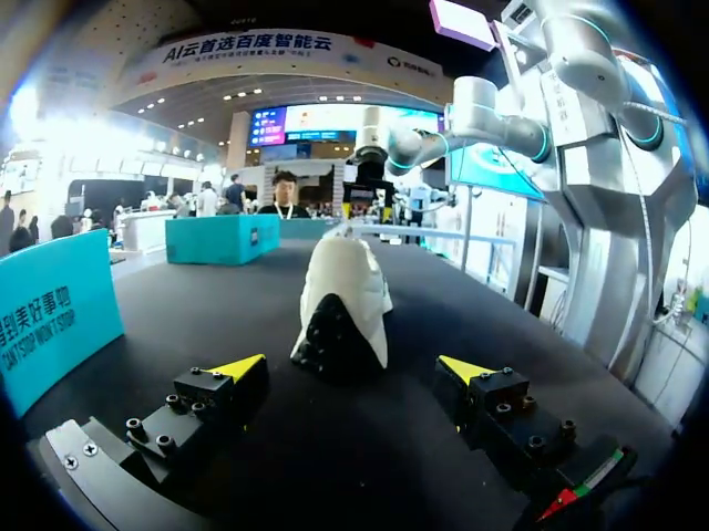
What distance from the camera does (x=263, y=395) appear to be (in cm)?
9.9

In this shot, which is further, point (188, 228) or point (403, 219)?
point (403, 219)

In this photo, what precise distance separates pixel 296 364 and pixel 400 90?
7.850 meters

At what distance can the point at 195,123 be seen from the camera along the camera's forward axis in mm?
4877

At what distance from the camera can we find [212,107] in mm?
4925

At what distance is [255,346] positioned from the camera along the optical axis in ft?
0.781

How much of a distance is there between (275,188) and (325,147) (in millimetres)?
5749

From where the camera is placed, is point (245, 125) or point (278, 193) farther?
point (245, 125)

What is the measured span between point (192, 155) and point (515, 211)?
26.486 feet

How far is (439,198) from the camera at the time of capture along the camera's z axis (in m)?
3.210

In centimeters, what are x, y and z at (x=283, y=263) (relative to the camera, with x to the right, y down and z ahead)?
(-19.9, -2.0, 65.0)

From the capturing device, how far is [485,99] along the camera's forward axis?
394 millimetres

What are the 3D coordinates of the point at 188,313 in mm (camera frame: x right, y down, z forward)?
(-249, 65, 289)

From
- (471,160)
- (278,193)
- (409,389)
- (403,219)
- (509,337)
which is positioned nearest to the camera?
(409,389)

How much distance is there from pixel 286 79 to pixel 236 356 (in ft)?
24.677

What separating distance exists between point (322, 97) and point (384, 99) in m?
2.083

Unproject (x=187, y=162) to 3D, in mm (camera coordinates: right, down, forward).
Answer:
(-4915, -3241, 5145)

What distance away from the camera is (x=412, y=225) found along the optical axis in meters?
3.429

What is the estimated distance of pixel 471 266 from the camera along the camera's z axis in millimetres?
3729

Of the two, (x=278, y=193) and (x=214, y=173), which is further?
(x=214, y=173)

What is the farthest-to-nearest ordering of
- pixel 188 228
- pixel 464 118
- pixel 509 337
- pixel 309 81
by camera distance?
pixel 309 81, pixel 188 228, pixel 464 118, pixel 509 337

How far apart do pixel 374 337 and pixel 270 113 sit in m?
8.074

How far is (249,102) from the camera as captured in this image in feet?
17.535
